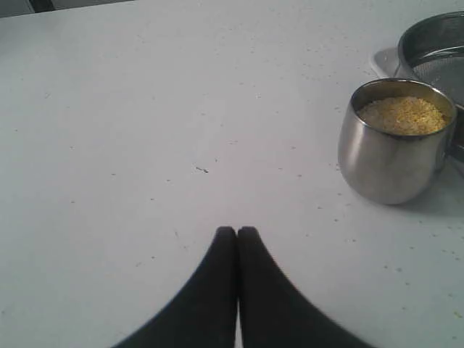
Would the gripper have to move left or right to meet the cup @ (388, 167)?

Right

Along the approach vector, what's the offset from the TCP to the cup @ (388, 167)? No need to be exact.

12 centimetres

